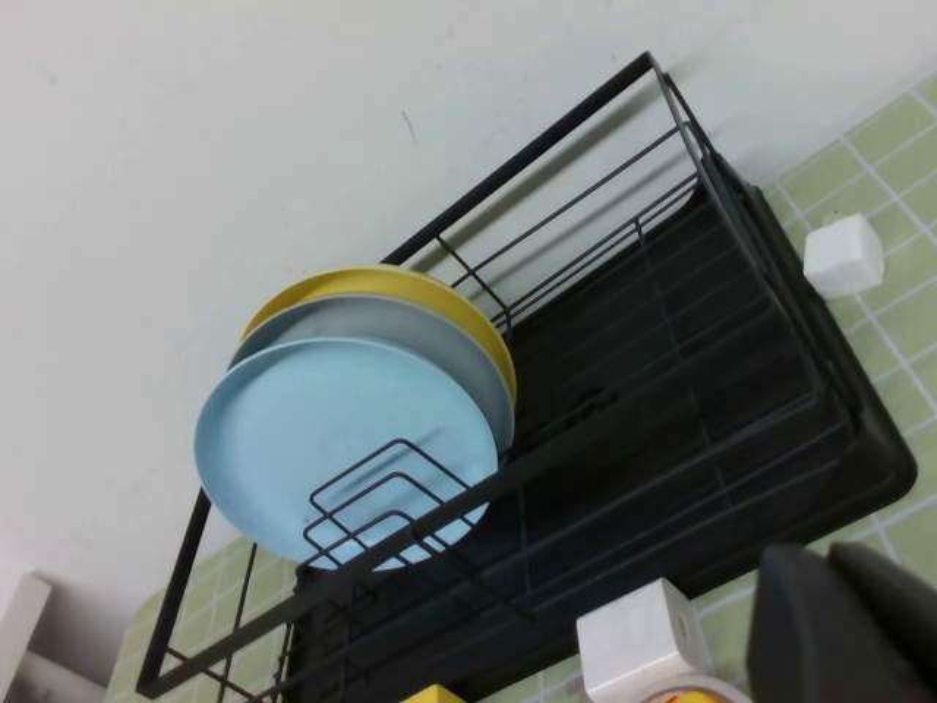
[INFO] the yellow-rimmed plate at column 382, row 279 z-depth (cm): 57.2
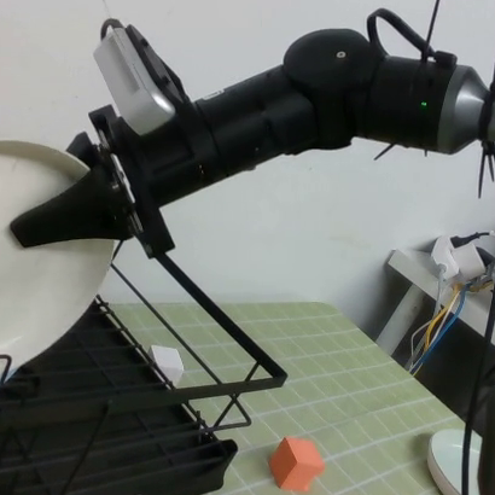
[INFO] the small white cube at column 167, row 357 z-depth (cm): 80.0
